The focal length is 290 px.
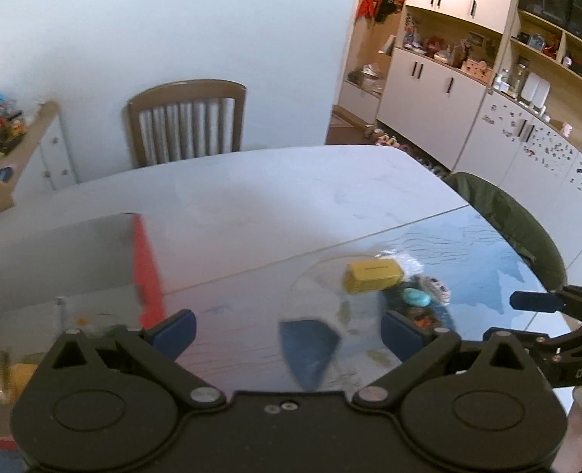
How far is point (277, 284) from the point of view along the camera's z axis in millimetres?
359

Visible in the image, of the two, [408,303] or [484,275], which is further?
[484,275]

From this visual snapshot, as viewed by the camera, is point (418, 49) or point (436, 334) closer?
point (436, 334)

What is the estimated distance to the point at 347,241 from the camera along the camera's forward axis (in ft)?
1.422

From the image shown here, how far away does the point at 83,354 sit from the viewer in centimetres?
6.4

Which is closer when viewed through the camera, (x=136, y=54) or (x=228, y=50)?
(x=136, y=54)

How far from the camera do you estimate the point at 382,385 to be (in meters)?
0.060

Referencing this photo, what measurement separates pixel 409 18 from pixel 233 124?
2.179m

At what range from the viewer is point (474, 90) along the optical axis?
5.236 feet

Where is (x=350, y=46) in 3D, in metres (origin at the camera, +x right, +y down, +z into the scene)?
(0.628, -2.050, 2.524)

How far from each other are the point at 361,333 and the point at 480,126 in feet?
6.868

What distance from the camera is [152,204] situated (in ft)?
1.423

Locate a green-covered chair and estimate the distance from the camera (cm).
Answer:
(506, 230), 59.3 cm

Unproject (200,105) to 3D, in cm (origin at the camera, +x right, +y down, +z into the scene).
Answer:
(-35.1, -51.1, 99.4)

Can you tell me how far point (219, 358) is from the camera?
278 mm

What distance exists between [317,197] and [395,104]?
233.2 cm

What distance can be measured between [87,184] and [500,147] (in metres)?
2.257

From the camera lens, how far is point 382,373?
286 millimetres
